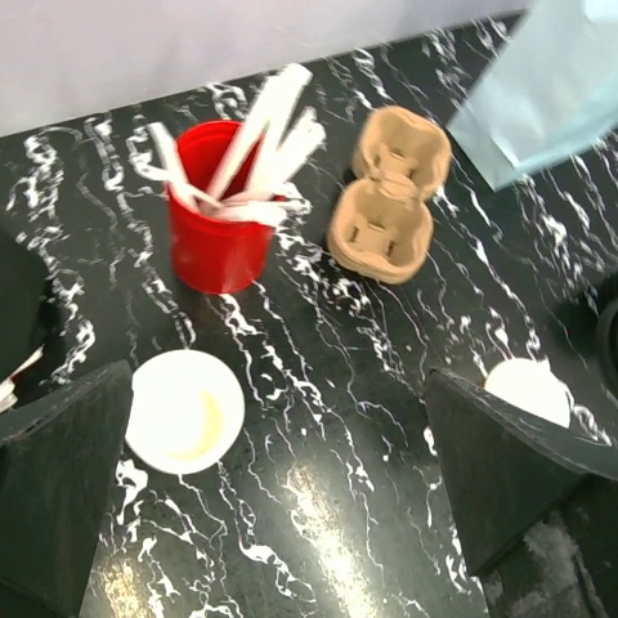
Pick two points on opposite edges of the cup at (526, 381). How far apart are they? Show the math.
True span ~ 8.2 cm
Opposite edges: (493, 367), (570, 400)
Span in the image = sqrt((570 - 493)**2 + (400 - 367)**2) = 84 px
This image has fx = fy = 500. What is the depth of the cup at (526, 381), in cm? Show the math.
Depth = focal length * true span / span in the image = 500 * 8.2 / 84 = 48.8 cm
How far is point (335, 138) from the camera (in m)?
0.65
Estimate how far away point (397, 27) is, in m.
0.71
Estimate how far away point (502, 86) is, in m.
0.59
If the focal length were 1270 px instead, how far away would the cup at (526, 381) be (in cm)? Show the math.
Depth = focal length * true span / span in the image = 1270 * 8.2 / 84 = 124.0 cm
